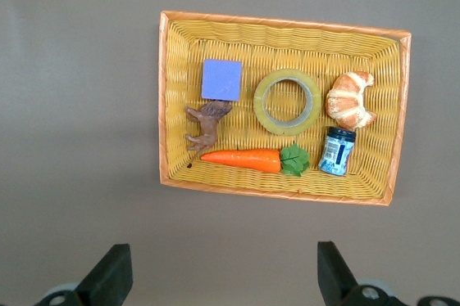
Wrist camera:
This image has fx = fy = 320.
If paper is unrolled rightward across the image from beyond both, which of the tape or the purple block at pixel column 221, row 74 vanishes under it first?
the purple block
Does nudging the brown toy animal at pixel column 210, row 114 on its right side, as the camera sees it, move it closer or farther, relative to the tape?
farther
If a horizontal line swept up the image from its bottom edge, which would it touch first, the tape or the purple block at pixel column 221, row 74?
the tape
